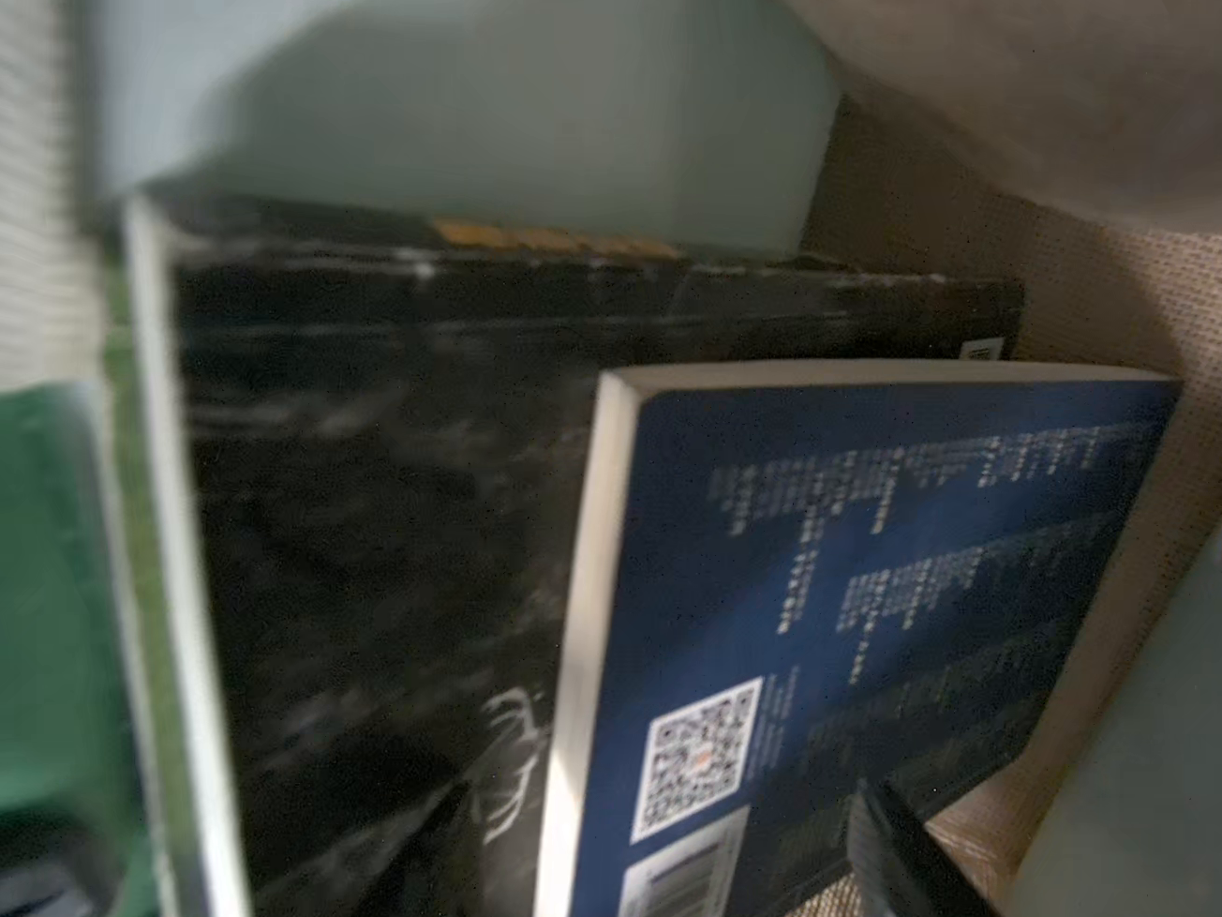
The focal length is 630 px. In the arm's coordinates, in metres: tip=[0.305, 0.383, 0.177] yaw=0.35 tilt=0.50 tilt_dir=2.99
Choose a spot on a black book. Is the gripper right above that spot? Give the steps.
Black book: at (372, 358)
Spot straight below the gripper: (675, 760)
Error right in the picture ≈ -0.019 m
Error up in the picture ≈ 0.064 m
Picture right, in the arm's axes = (cos(yaw), sin(yaw)) = (cos(0.35), sin(0.35)) = (0.939, 0.343)
Picture up, in the arm's axes = (-sin(yaw), cos(yaw)) = (-0.343, 0.939)
Move = error right · picture right + error up · picture up = -0.019 · (0.939, 0.343) + 0.064 · (-0.343, 0.939) = (-0.040, 0.054) m
Target = tip + move = (0.305, 0.383) + (-0.040, 0.054) = (0.265, 0.437) m
Distance to move = √((-0.040)² + 0.054²) = 0.067 m
Lined up (within 0.02 m)? 0.067 ≥ 0.02, so no
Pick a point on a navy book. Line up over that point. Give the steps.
Navy book: at (846, 537)
Spot straight below the gripper: (675, 760)
Error right in the picture ≈ 0.020 m
Error up in the picture ≈ 0.029 m
Picture right, in the arm's axes = (cos(yaw), sin(yaw)) = (cos(0.35), sin(0.35)) = (0.939, 0.343)
Picture up, in the arm's axes = (-sin(yaw), cos(yaw)) = (-0.343, 0.939)
Move = error right · picture right + error up · picture up = 0.020 · (0.939, 0.343) + 0.029 · (-0.343, 0.939) = (0.009, 0.034) m
Target = tip + move = (0.305, 0.383) + (0.009, 0.034) = (0.314, 0.417) m
Distance to move = √(0.009² + 0.034²) = 0.035 m
Already lined up (within 0.02 m)? 0.035 ≥ 0.02, so no
